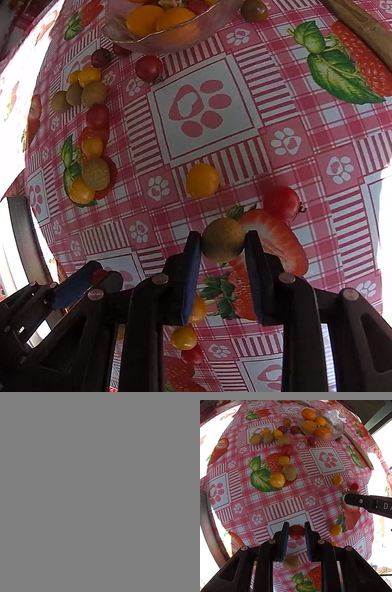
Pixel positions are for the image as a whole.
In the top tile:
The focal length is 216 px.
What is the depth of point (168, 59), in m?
0.16
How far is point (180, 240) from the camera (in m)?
0.15
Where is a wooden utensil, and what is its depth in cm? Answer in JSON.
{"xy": [369, 30], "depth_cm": 10.7}
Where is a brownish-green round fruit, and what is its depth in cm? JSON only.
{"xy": [223, 240], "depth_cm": 11.1}
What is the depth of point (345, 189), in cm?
12.7
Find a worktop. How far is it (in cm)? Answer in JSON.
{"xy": [297, 113], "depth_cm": 13.3}
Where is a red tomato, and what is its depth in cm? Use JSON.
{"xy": [281, 203], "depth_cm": 12.8}
